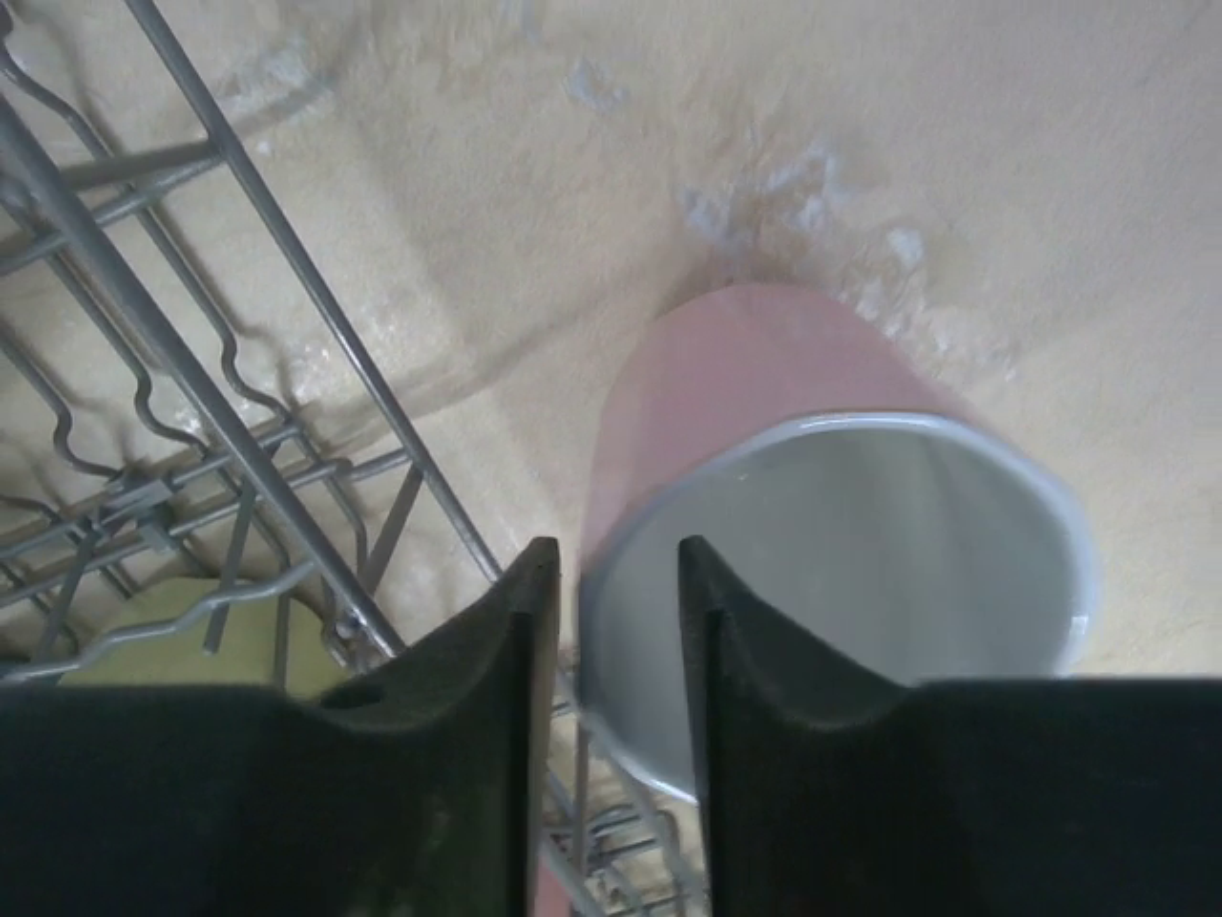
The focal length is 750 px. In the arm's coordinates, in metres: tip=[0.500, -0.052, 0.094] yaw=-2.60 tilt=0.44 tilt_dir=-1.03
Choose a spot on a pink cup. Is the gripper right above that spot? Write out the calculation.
Pink cup: at (770, 428)
Going straight down, the gripper lands at: (618, 548)
Gap right in the image ≈ 0.024 m
Gap up in the image ≈ 0.036 m
Image right, in the arm's axes = (cos(yaw), sin(yaw)) = (cos(-2.60), sin(-2.60)) = (-0.857, -0.516)
Image up, in the arm's axes = (-sin(yaw), cos(yaw)) = (0.516, -0.857)
Move = gap right · image right + gap up · image up = 0.024 · (-0.857, -0.516) + 0.036 · (0.516, -0.857) = (-0.002, -0.043) m
Target = tip + move = (0.500, -0.052) + (-0.002, -0.043) = (0.498, -0.095) m
Length of the move = √((-0.002)² + (-0.043)²) = 0.043 m
Lined up (within 0.02 m)? 0.043 ≥ 0.02, so no
